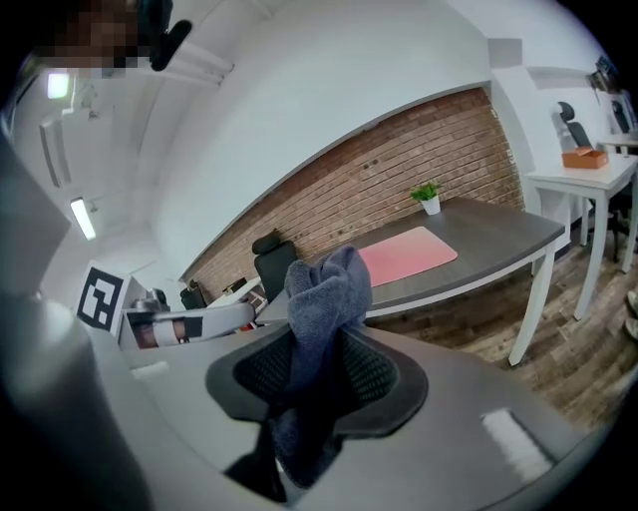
distance from camera to the bunched dark blue cloth at x=322, y=299, in cm? Roughly is fine. Number only.
Answer:
10
What's the depth to pixel x=260, y=153, in cm? Roughly is fine. Number only.
Answer:
104
Do you think pixel x=226, y=284 or pixel x=216, y=321 is closer to the camera?
Answer:
pixel x=216, y=321
What's the additional depth of pixel x=442, y=144 compared with pixel x=427, y=279, in cm? Roughly is fine. Number only.
Answer:
35
